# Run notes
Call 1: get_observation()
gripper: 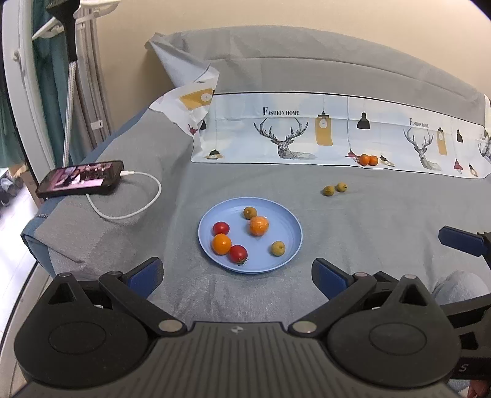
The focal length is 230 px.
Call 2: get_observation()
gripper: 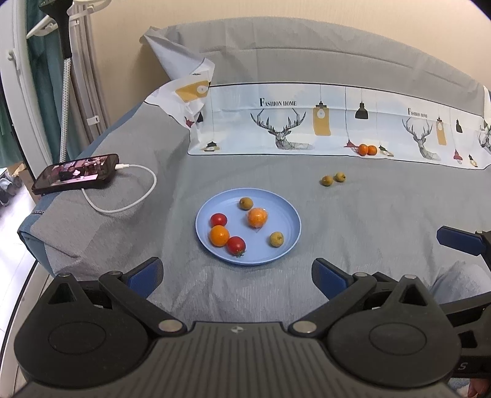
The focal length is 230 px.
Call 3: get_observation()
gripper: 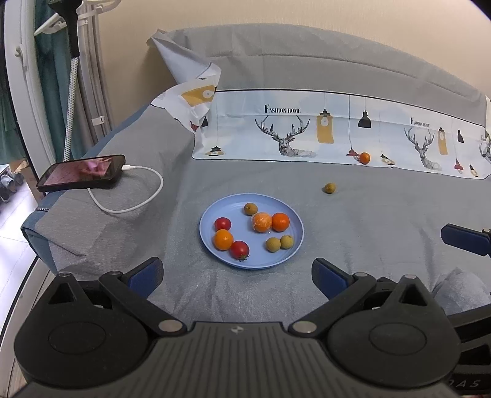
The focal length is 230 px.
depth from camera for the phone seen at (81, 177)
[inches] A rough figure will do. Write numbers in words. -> Eleven inches
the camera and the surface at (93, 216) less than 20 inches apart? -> Yes
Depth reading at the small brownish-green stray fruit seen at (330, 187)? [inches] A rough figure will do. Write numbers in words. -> Twenty-one inches
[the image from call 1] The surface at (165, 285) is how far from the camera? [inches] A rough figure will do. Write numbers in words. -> Fourteen inches
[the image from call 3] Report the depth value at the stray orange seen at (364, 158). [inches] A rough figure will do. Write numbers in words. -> Twenty-six inches
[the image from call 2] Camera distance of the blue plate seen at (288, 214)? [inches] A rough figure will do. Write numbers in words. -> Eighteen inches
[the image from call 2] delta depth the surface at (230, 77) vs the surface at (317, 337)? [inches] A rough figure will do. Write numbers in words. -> Twenty-four inches
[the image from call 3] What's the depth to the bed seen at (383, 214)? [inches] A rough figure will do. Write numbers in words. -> Nineteen inches
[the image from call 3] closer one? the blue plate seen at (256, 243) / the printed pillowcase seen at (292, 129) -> The blue plate
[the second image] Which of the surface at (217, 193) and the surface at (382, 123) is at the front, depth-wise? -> The surface at (217, 193)
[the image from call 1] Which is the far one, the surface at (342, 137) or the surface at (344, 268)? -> The surface at (342, 137)
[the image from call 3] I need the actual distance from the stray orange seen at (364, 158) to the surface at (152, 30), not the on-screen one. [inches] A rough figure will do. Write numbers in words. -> Thirty-eight inches
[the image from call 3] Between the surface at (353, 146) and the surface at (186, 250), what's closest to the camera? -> The surface at (186, 250)
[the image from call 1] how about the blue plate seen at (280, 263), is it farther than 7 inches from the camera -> Yes
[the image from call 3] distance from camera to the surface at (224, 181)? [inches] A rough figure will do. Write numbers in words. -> Twenty-three inches
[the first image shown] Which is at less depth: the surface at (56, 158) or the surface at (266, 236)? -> The surface at (266, 236)
